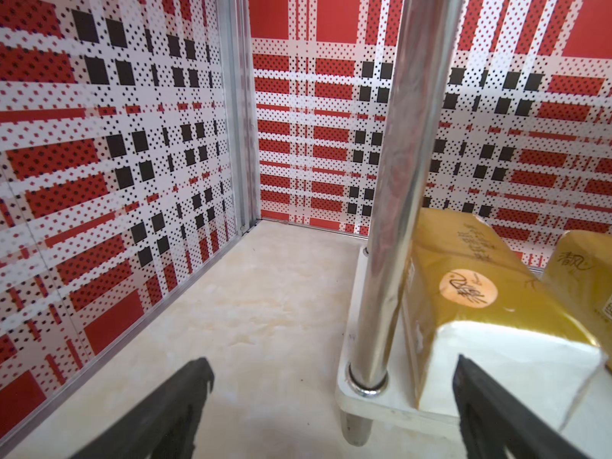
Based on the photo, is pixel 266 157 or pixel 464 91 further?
pixel 266 157

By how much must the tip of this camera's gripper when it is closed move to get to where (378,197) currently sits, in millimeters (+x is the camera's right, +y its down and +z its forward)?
(29, -65, 34)

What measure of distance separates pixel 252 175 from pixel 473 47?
1.417ft

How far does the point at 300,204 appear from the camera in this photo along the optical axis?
0.567 m

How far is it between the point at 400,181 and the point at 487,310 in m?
0.082

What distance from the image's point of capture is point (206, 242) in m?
0.489

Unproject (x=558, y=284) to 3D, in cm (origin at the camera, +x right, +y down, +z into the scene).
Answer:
(25.1, 5.1, 23.5)

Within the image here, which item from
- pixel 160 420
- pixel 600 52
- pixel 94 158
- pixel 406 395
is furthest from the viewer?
pixel 600 52

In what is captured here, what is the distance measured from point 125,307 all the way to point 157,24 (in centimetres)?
33.0

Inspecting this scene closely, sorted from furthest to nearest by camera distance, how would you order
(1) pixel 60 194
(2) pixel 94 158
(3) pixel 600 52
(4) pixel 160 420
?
1. (3) pixel 600 52
2. (2) pixel 94 158
3. (1) pixel 60 194
4. (4) pixel 160 420

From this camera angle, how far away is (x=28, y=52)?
8.92 inches

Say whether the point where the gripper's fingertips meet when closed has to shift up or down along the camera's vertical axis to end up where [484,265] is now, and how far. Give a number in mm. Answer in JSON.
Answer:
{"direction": "up", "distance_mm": 28}

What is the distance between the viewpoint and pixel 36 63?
9.16 inches

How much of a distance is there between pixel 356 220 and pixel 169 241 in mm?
344

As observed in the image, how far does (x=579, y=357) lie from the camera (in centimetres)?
11.5

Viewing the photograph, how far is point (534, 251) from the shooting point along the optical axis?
18.37 inches

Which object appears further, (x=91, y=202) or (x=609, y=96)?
(x=609, y=96)

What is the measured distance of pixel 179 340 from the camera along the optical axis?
288mm

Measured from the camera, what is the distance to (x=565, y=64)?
1.109 ft

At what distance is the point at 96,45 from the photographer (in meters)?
0.270

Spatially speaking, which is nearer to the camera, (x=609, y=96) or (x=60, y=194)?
(x=60, y=194)

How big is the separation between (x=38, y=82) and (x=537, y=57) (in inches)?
23.05

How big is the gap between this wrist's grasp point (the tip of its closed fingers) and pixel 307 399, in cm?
16.7

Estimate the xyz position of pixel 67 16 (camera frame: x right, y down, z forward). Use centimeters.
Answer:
(-20.9, -17.6, 24.5)

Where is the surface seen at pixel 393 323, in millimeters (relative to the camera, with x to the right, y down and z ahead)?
(53, 52, 151)

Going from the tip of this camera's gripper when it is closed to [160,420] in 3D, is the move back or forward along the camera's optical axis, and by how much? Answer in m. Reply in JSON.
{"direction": "back", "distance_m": 0.017}

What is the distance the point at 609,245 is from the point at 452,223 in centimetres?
14.1
